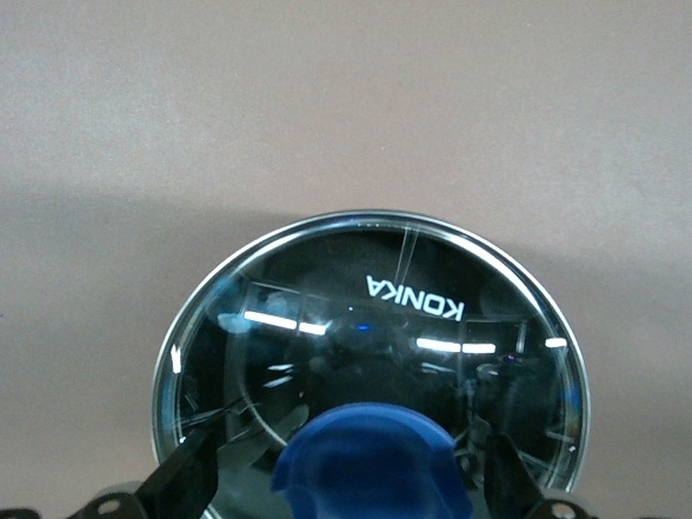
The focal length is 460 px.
Estimate the left/right move needed to align the gripper with the blue knob. -> 0.008 meters to the right or so.
